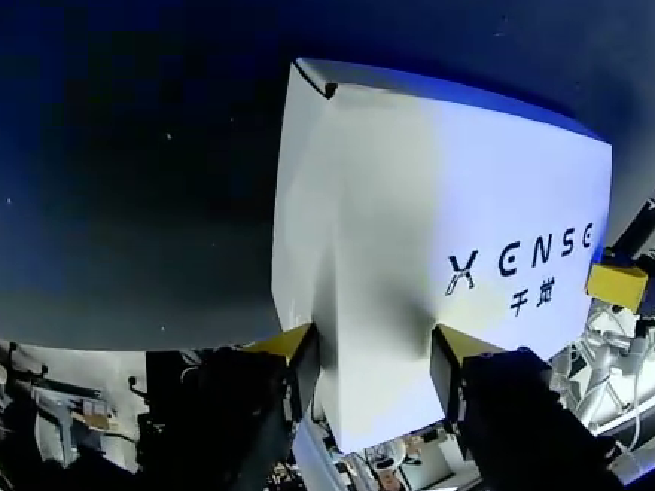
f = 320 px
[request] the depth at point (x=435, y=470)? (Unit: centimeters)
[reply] 401.7 centimeters
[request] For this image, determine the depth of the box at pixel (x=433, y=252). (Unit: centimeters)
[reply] 9.8 centimeters
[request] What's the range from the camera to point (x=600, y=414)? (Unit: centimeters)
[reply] 113.8 centimeters
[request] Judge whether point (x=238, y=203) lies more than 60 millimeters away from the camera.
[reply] Yes
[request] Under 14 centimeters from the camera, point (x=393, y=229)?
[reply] Yes
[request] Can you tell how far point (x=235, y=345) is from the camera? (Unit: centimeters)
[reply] 24.6 centimeters
